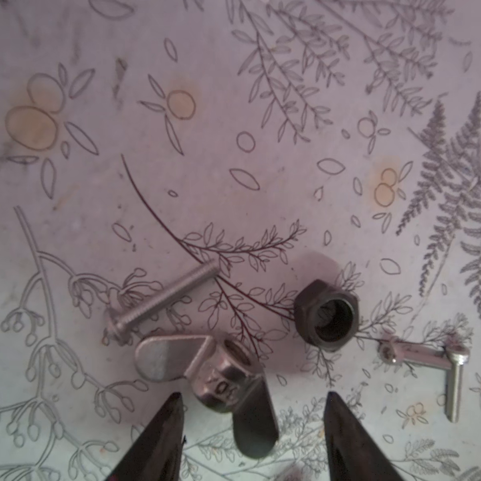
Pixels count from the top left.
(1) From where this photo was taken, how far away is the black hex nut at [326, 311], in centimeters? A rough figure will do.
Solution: 10 centimeters
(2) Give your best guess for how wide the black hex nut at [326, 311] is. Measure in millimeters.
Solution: 24 millimeters
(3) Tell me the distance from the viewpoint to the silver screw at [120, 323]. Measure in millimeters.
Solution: 91 millimeters
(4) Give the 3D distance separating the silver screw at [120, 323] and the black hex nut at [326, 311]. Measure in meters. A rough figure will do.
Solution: 0.07 meters
